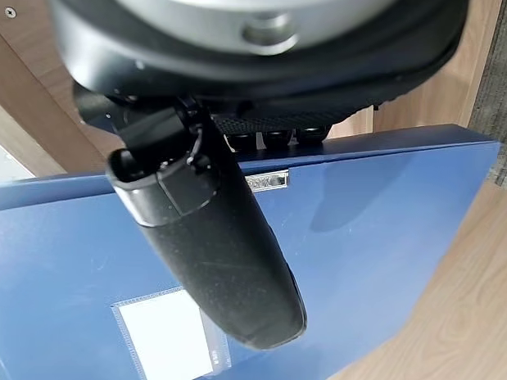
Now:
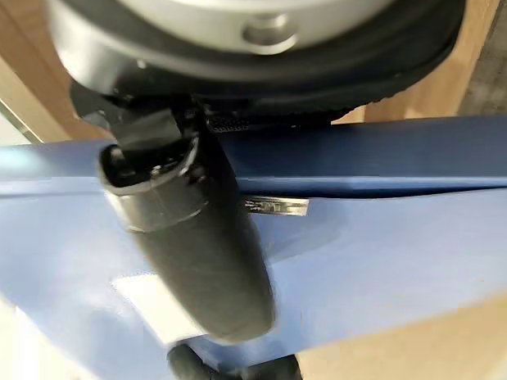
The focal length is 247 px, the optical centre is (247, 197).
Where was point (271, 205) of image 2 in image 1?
moved
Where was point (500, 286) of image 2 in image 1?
out of view
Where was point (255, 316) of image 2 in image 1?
on the gripper
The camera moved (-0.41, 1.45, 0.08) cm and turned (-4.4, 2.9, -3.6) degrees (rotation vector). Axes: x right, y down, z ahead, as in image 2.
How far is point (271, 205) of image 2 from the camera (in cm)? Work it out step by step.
In image 1: it moved, so can't triangulate
Depth ≈ 9.7 cm
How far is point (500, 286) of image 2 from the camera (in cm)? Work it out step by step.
In image 1: out of view, so can't triangulate
Depth ≈ 13.7 cm
